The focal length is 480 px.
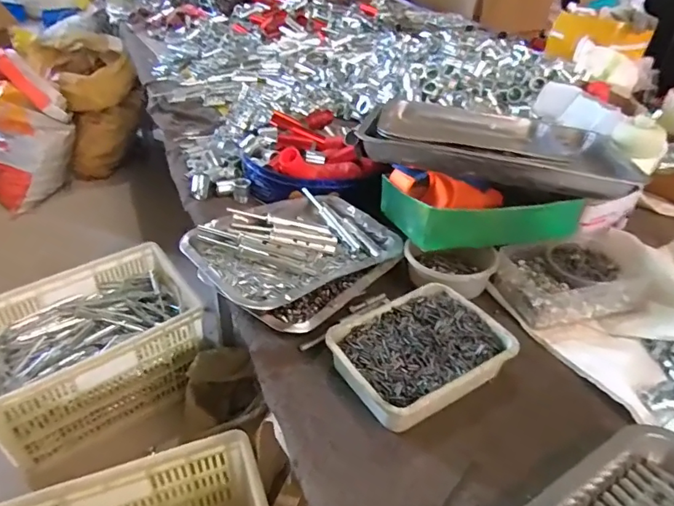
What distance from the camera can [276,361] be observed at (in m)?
0.534

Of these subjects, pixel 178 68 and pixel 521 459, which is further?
pixel 178 68

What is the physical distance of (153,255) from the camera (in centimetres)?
117.0

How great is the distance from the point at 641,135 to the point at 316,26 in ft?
3.451

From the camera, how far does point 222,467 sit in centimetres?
82.3

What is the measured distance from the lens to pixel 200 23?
5.176 feet

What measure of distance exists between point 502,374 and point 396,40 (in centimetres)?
113.4

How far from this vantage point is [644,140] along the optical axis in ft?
2.428

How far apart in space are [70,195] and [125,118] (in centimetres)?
39.7

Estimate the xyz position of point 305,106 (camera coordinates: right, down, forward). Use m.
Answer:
(-0.064, -0.288, 0.939)

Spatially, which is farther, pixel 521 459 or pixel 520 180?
pixel 520 180

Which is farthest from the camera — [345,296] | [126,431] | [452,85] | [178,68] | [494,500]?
[178,68]

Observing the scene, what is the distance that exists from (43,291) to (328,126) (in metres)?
0.747

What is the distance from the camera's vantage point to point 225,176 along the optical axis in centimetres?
81.4

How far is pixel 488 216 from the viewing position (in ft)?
2.048

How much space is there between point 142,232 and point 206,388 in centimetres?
135.2

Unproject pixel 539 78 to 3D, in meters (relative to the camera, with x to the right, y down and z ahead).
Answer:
(0.372, -0.323, 0.923)

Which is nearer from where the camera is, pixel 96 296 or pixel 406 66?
pixel 406 66

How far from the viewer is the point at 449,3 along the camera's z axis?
2.298 metres

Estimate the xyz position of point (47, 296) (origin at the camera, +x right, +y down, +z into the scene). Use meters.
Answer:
(-0.668, 0.100, 1.040)

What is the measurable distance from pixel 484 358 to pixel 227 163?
55.4 centimetres

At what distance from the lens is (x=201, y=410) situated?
1038 millimetres

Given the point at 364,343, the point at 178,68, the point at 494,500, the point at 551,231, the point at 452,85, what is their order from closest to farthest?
the point at 494,500 → the point at 364,343 → the point at 551,231 → the point at 452,85 → the point at 178,68
